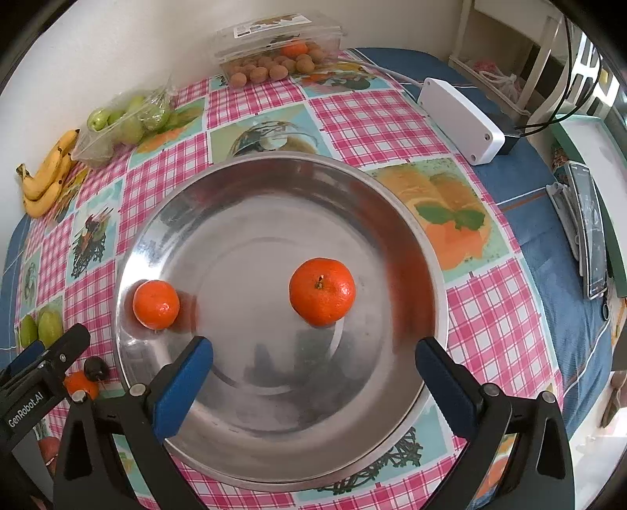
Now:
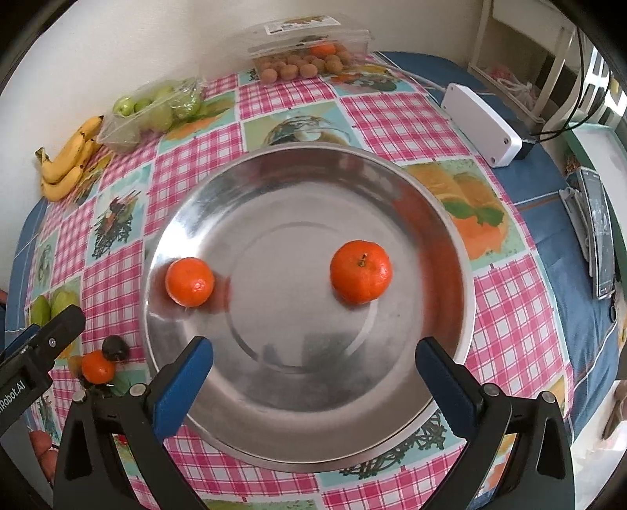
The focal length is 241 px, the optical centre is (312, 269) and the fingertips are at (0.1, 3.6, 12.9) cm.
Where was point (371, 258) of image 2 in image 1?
[330, 279]
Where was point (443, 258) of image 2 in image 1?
[413, 269]
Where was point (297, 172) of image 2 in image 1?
[259, 184]
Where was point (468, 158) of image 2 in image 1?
[446, 157]
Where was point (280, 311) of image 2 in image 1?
[246, 331]
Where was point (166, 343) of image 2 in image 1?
[138, 365]
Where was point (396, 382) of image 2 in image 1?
[367, 400]
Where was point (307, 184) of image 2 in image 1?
[270, 197]
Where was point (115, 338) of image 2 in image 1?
[95, 358]
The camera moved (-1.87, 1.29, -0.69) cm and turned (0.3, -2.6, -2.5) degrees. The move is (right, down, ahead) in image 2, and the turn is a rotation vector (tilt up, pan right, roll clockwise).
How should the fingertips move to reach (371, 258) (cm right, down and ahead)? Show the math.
Same point in image 1: (330, 279)
Lens distortion: small
With the camera's turn undone = (330, 279) rotated by (-0.3, 2.6, 2.5) degrees = (341, 281)
Disparity in x = 341 - 371 = -30 px
Pixels from centre = 341 - 312 = 29 px
Depth = (focal length · move right - pixels from centre · move ahead) / disparity = (241 · (-1.87) - 29 · (-0.69)) / (-30) = (-450.67 - (-20.01)) / (-30) = -430.66 / (-30) = 14.4 cm
Right of the camera = (x - centre x) · depth / focal length = (371 - 312) · 14.4 / 241 = 3.5 cm
Down from the camera = (y - centre y) · depth / focal length = (258 - 269) · 14.4 / 241 = -0.7 cm
From the fingertips = (right, down, depth) - fingertips = (3.5, -0.7, 14.4) - (0.1, 3.6, 12.9) = (3.4, -4.3, 1.5) cm
If I closed now, would that point be between the fingertips? no
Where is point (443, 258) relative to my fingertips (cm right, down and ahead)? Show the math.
Same point in image 1: (413, 269)
Lens distortion: too large to triangulate
Depth by eye ≈ 14.9 cm
Right of the camera ≈ 9.1 cm
Down from the camera ≈ -0.8 cm
From the fingertips = (right, down, depth) - fingertips = (9.1, -0.8, 14.9) - (0.1, 3.6, 12.9) = (9.0, -4.4, 2.0) cm
If I closed now, would that point be between the fingertips? no
